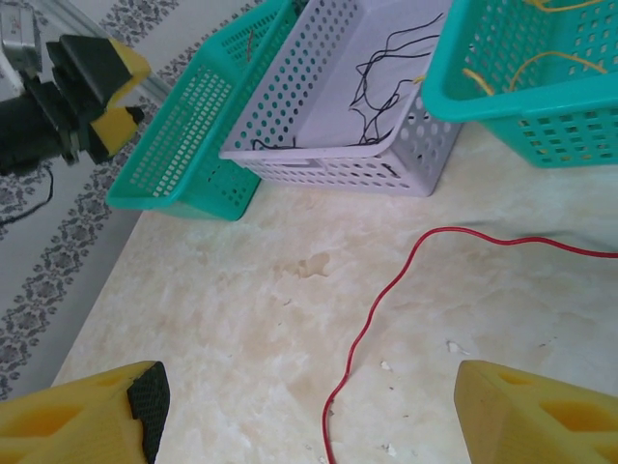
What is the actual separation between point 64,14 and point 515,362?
92.2 centimetres

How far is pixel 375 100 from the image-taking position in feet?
1.437

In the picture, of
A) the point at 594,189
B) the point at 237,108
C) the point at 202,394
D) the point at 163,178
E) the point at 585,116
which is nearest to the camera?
the point at 585,116

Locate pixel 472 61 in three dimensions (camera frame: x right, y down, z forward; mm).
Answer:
(107, -115, 247)

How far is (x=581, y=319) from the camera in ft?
0.701

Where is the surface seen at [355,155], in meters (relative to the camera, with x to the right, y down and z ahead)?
(0.035, -0.061, 0.285)

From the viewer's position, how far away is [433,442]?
23.1 cm

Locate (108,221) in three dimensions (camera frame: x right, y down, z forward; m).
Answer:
(-0.416, -0.030, 0.782)

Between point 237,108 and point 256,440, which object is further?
point 237,108

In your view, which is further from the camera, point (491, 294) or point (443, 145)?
point (443, 145)

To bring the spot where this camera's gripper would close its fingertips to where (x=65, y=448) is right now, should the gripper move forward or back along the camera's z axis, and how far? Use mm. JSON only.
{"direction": "back", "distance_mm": 36}

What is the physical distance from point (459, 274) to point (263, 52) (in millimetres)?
357

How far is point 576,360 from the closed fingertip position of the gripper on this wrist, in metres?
0.188

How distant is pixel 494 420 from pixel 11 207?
0.819 metres

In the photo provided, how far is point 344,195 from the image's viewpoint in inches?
15.62

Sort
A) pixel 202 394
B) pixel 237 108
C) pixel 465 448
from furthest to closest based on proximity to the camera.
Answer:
pixel 237 108, pixel 202 394, pixel 465 448

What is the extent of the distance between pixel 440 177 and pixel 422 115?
64 mm

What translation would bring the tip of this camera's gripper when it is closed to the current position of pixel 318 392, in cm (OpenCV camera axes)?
(0.6, 8.9, 20.7)

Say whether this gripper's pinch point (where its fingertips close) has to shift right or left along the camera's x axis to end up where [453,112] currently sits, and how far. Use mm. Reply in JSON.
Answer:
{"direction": "right", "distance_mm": 79}

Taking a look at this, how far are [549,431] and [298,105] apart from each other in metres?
0.490

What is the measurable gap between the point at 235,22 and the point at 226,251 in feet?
1.257

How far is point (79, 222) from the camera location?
74.3cm

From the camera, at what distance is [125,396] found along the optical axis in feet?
0.244

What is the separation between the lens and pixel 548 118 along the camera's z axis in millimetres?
202

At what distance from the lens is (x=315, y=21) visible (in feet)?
1.656

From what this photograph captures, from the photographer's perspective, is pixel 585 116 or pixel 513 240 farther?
pixel 513 240

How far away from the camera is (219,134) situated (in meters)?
0.440
